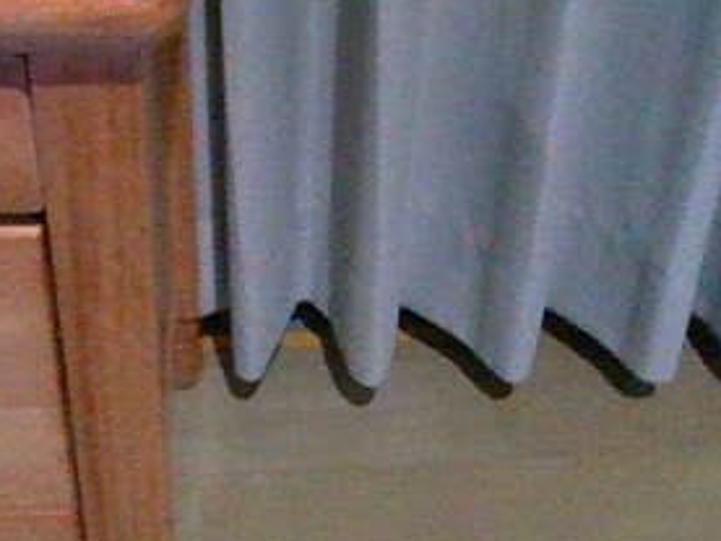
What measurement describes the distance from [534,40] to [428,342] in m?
0.365

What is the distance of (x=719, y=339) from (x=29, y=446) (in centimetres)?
72.8

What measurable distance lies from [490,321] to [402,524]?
205 millimetres

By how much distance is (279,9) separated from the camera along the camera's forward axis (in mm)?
747

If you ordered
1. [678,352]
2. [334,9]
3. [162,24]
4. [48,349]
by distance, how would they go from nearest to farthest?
1. [162,24]
2. [48,349]
3. [334,9]
4. [678,352]

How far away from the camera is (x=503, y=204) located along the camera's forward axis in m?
0.880

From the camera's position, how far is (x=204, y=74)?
0.789 m

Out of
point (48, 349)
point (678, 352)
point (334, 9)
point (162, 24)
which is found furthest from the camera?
point (678, 352)

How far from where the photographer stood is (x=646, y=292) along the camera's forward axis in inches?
36.65

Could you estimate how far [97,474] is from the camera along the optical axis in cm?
43.6

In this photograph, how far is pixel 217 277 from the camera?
3.003 feet

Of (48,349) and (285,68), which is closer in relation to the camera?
(48,349)

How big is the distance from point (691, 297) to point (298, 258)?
338 millimetres

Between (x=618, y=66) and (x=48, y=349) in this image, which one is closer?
(x=48, y=349)

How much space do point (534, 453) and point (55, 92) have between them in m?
0.675

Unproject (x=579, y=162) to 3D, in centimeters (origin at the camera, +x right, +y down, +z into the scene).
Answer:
(17.7, -8.9, 86.1)

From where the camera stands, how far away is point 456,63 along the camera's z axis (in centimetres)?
81.1

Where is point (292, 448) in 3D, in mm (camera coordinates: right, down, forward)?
(-60, 154, 913)

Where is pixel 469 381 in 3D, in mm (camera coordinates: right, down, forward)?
(101, 103, 1003)

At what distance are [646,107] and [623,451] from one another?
11.83 inches

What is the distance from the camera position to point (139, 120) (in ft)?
1.162

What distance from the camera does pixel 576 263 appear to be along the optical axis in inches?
36.85
